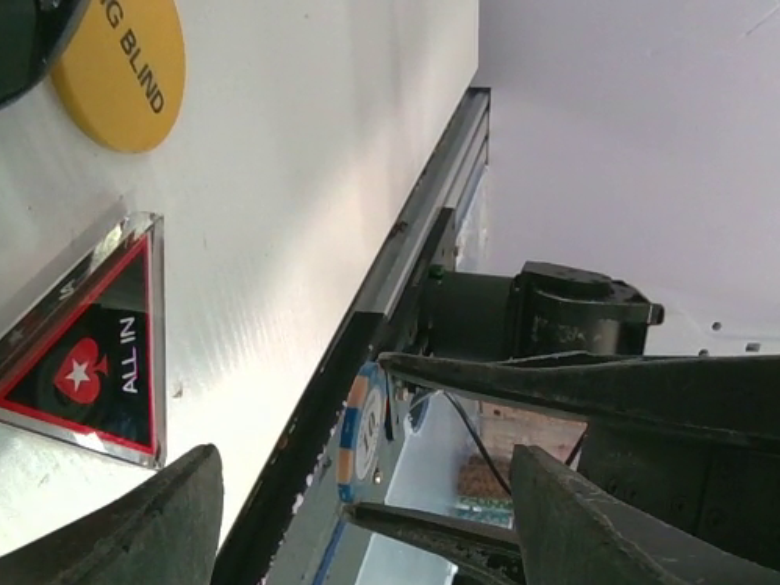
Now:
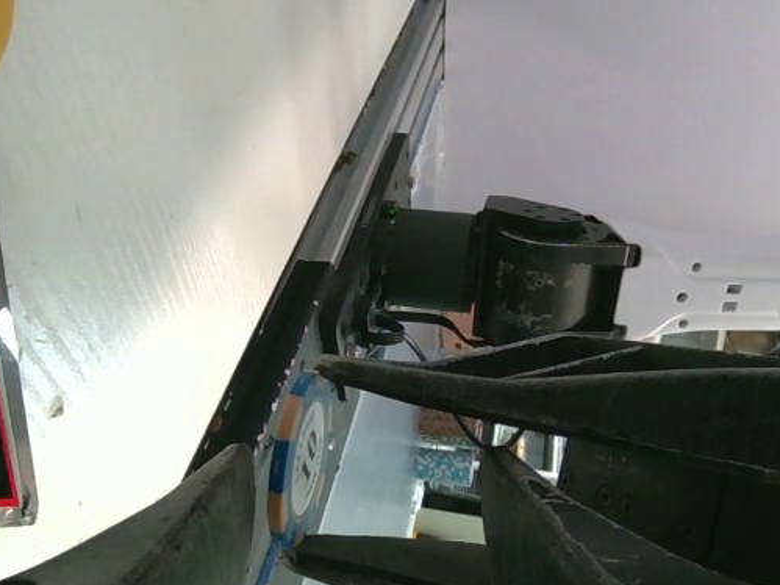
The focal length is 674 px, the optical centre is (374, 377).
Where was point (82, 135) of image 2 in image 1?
[212, 185]
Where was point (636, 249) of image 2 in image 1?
[660, 308]
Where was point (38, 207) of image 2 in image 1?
[181, 235]
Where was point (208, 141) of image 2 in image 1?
[296, 199]
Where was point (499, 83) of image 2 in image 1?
[537, 168]
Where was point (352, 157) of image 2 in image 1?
[404, 226]
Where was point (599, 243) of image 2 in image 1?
[625, 302]
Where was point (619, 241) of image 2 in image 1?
[644, 301]
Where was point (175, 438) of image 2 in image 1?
[256, 440]
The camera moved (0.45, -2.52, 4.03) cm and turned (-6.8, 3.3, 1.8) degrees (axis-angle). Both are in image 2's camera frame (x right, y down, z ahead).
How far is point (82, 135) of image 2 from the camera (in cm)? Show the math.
Same point in image 1: (212, 185)
Lens distortion: small
Without the rotation = (212, 185) rotated by (6.8, -3.3, -1.8) degrees = (155, 97)
Parallax in x = 155 − 82 = 73 px
Pixels from centre = 155 − 374 = -219 px
Depth = (focal length × move right − pixels from centre × move ahead) ÷ parallax = (674 × 0.45 − (-219) × 4.03) ÷ 73 = (303.3 − (-882.57)) ÷ 73 = 1185.87 ÷ 73 = 16.2 cm
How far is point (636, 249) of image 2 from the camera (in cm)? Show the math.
Same point in image 1: (660, 308)
Lens distortion: small
Without the rotation = (660, 308) rotated by (6.8, -3.3, -1.8) degrees = (617, 220)
Parallax in y = 220 − 249 = -29 px
Pixels from centre = 220 − 377 = -157 px
Depth = (focal length × move down − pixels from centre × move ahead) ÷ parallax = (674 × (-2.52) − (-157) × 4.03) ÷ (-29) = (-1698.48 − (-632.71)) ÷ (-29) = -1065.77 ÷ (-29) = 36.8 cm
